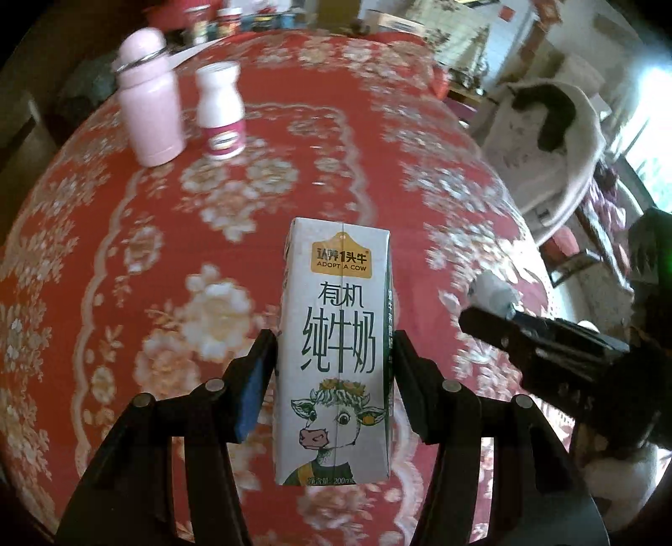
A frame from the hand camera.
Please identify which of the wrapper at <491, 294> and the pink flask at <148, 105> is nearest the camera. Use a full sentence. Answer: Between the wrapper at <491, 294> and the pink flask at <148, 105>, the lens is nearest to the wrapper.
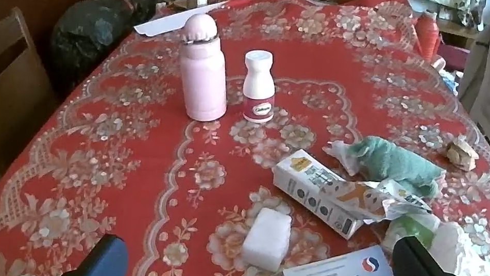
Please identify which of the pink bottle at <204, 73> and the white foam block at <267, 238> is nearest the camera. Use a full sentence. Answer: Between the pink bottle at <204, 73> and the white foam block at <267, 238>, the lens is nearest to the white foam block.
